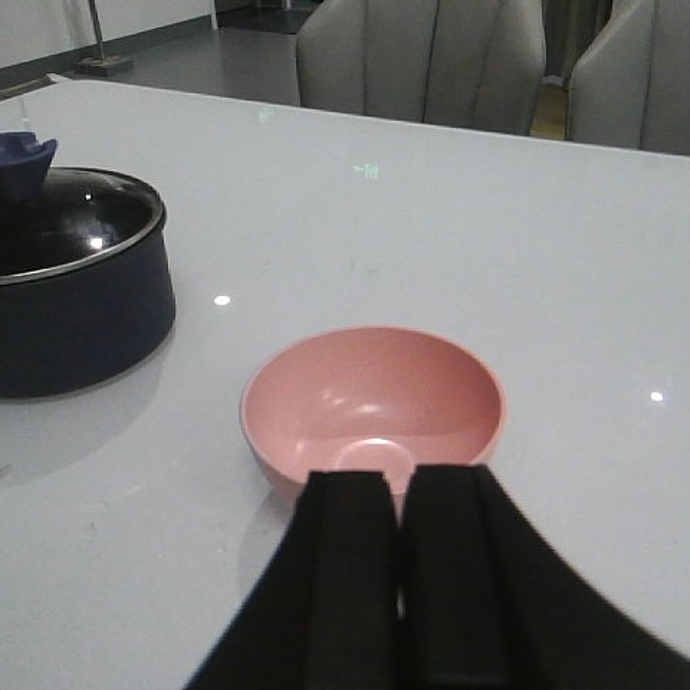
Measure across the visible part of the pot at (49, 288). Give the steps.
True span ≈ 13.4 cm
Edge pixels: (37, 196), (57, 393)
Apparent span = √((57 − 37)² + (393 − 196)²) = 198 px
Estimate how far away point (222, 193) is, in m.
0.74
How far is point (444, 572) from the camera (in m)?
0.09
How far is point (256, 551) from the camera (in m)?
0.35
